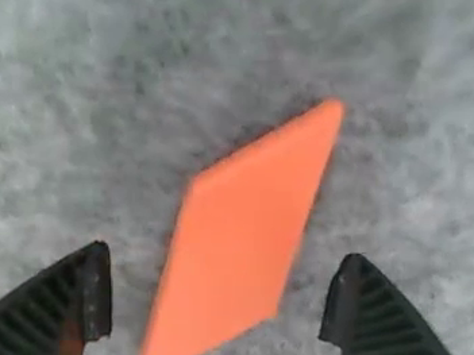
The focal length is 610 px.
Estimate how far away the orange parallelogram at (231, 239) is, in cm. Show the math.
True size ≈ 2.7 cm
Endpoints: (177, 221), (293, 260)
Apparent size = sqrt((293 - 177)^2 + (260 - 221)^2) = 122 px
Distance = focal length * true size / apparent size = 610 * 2.7 / 122 = 13.5 cm
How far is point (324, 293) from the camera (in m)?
0.14
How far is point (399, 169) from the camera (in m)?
0.14
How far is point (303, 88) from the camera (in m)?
0.13
